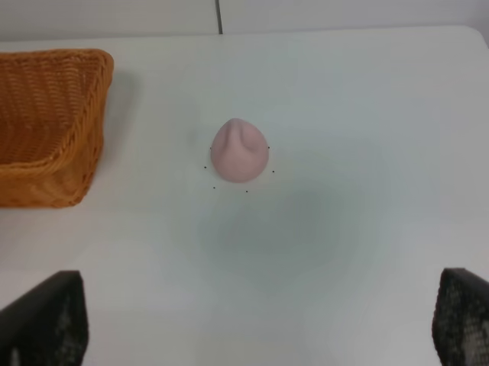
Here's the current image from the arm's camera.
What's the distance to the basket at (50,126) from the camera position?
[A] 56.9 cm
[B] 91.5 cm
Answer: A
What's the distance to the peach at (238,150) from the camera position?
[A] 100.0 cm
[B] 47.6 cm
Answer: B
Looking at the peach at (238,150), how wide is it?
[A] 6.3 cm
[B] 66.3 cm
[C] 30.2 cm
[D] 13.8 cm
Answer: A
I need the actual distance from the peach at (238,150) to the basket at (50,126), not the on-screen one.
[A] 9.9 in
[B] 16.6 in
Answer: A
